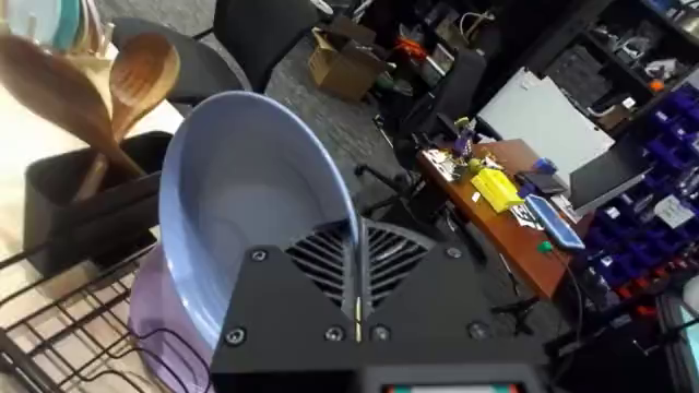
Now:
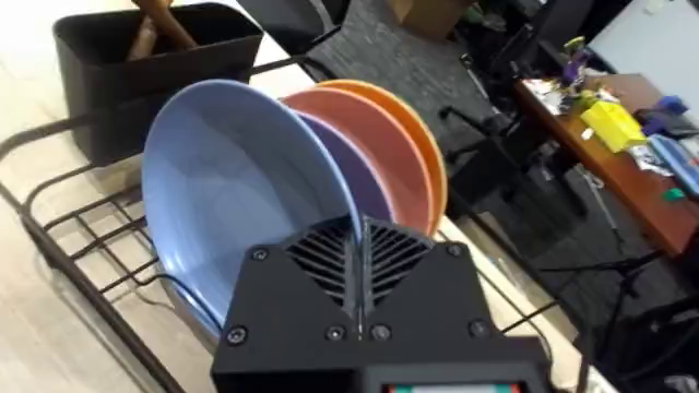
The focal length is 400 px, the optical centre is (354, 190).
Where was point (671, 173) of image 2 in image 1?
[543, 227]
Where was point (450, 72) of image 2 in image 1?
[364, 131]
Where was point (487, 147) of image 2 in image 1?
[395, 207]
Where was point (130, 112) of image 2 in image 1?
[84, 234]
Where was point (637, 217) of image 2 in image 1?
[517, 269]
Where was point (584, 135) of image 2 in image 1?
[474, 198]
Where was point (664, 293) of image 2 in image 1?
[551, 329]
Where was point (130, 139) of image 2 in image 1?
[77, 252]
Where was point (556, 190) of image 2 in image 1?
[460, 239]
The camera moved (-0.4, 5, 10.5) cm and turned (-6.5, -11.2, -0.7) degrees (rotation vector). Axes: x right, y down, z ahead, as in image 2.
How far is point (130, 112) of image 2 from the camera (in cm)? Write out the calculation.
Same point in image 1: (84, 234)
Lens distortion: small
Without the rotation = (84, 234) rotated by (6.5, 11.2, 0.7) degrees = (187, 184)
Shift in y = 184 - 112 = 72 px
Pixels from centre = 184 - 190 = -6 px
Depth = (focal length * move down - pixels from centre * move ahead) / shift = (400 * 5 - (-6) * 10.5) / 72 = (2000 - (-63)) / 72 = 2063 / 72 = 28.7 cm
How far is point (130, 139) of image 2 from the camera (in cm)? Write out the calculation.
Same point in image 1: (77, 252)
Lens distortion: small
Without the rotation = (77, 252) rotated by (6.5, 11.2, 0.7) degrees = (182, 199)
Shift in y = 199 - 139 = 60 px
Pixels from centre = 199 - 190 = 9 px
Depth = (focal length * move down - pixels from centre * move ahead) / shift = (400 * 5 - 9 * 10.5) / 60 = (2000 - 94.5) / 60 = 1905.5 / 60 = 31.8 cm
